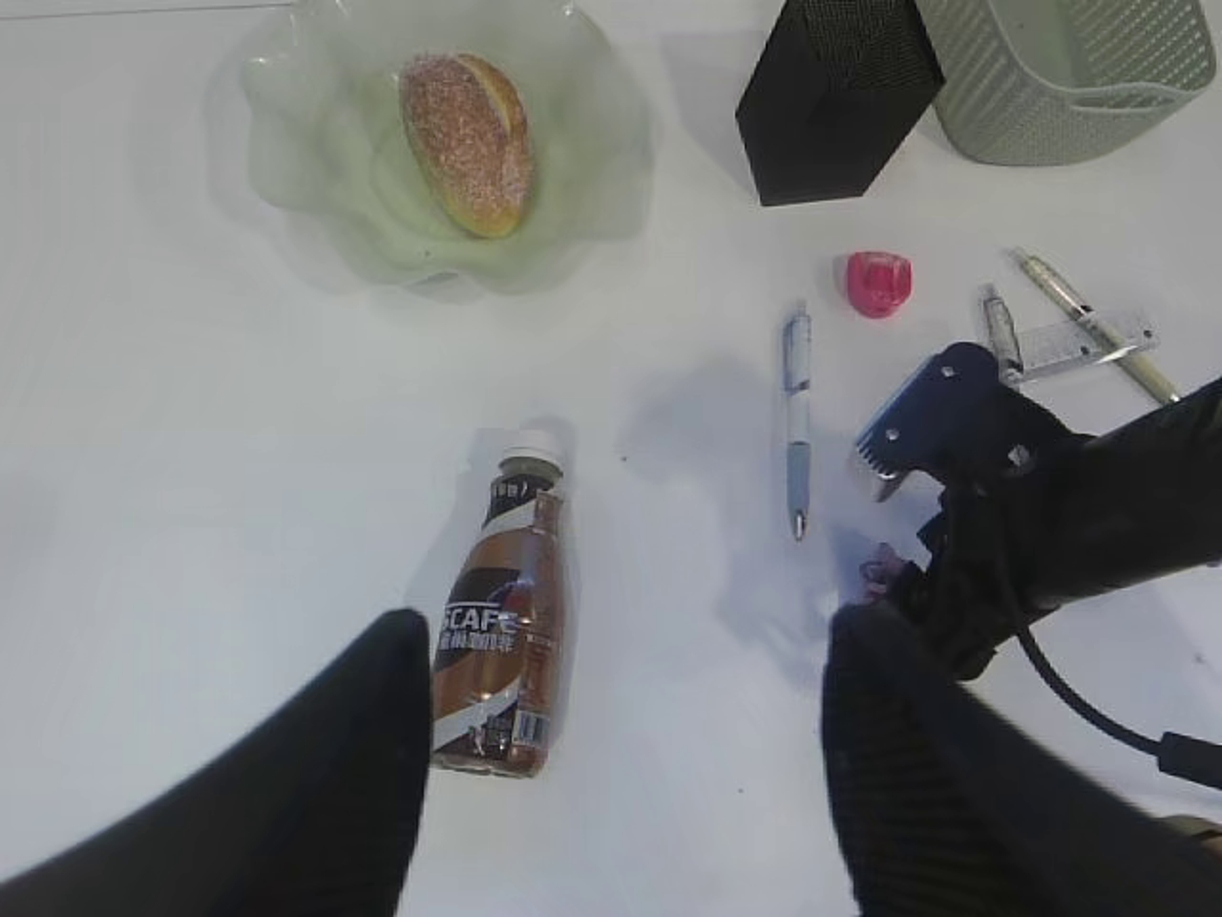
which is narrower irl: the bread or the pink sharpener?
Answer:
the pink sharpener
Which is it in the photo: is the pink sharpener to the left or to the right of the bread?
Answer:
right
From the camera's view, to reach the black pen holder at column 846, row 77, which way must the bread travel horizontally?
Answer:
right
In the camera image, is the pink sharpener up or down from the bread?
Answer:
down
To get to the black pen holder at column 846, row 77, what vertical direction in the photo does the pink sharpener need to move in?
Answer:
up
